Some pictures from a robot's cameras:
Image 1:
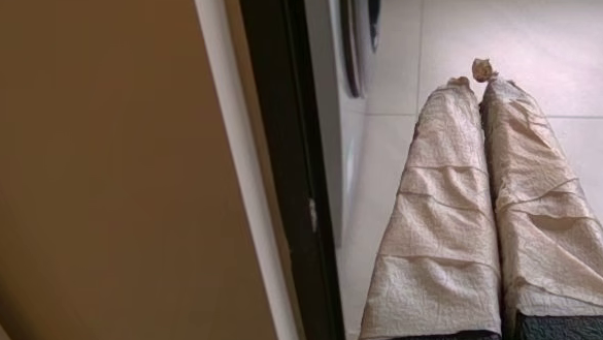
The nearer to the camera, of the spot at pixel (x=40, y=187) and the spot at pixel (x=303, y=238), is the spot at pixel (x=40, y=187).
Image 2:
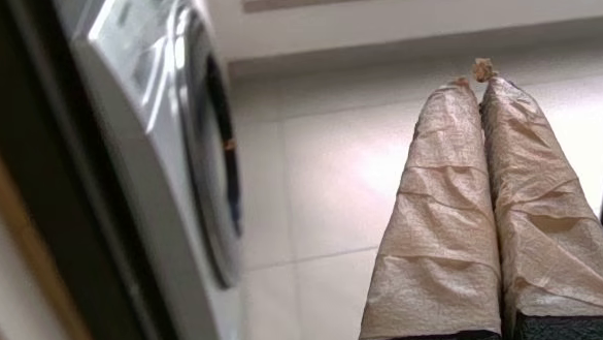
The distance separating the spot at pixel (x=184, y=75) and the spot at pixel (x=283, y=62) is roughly 44.9 inches.
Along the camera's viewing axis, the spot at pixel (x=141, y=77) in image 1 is 19.6 inches out.
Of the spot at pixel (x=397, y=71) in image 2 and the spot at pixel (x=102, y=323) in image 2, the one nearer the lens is the spot at pixel (x=102, y=323) in image 2.
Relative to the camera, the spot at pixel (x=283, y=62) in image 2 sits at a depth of 81.8 inches.
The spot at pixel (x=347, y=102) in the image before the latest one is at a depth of 42.8 inches.
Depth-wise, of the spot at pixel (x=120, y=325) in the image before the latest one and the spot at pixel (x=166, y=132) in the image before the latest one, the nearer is the spot at pixel (x=166, y=132) in the image before the latest one.
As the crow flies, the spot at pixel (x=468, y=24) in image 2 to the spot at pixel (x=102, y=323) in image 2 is 67.4 inches.
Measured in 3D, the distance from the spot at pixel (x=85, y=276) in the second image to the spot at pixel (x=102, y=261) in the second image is 0.8 inches.
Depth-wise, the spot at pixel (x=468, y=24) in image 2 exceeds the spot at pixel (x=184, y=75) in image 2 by 41.6 inches.
